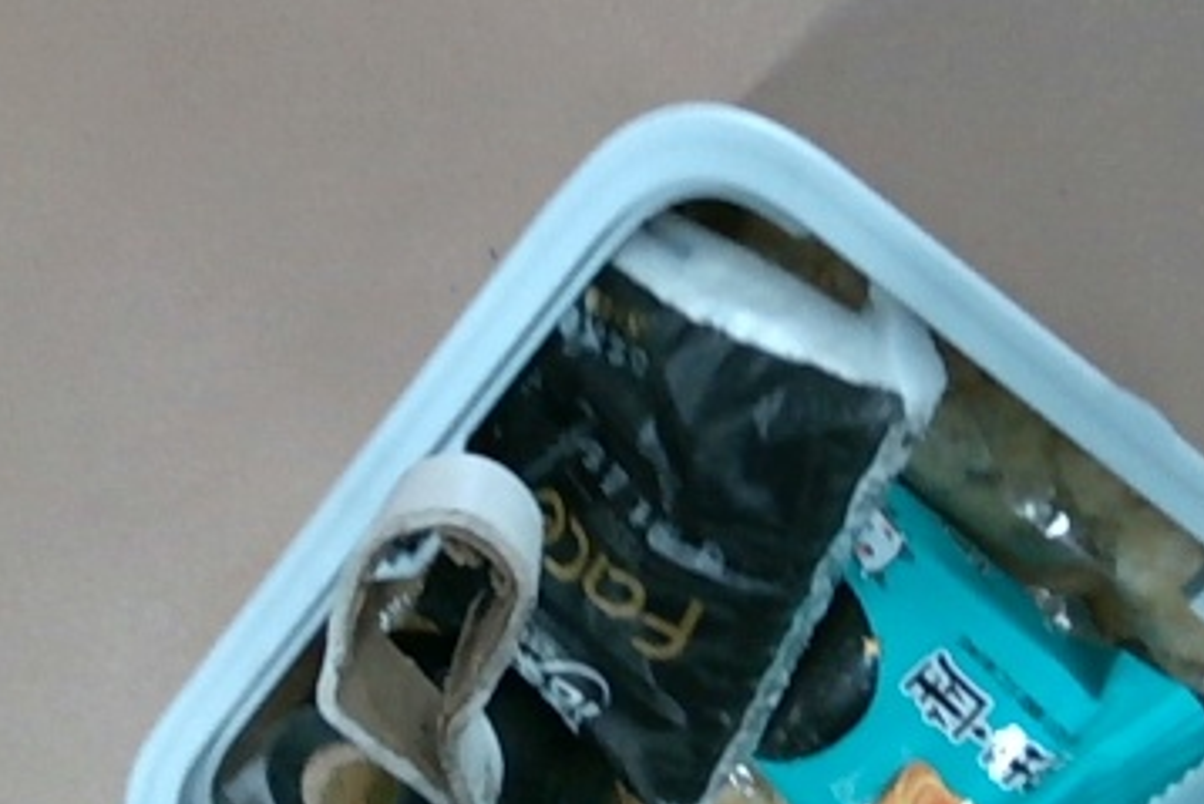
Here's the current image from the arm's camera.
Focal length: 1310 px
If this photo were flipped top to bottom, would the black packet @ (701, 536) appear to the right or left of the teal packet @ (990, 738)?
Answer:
Left.
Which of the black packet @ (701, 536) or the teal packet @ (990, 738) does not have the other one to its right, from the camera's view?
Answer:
The teal packet.
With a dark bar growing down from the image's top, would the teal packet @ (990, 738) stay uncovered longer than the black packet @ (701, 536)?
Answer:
Yes.
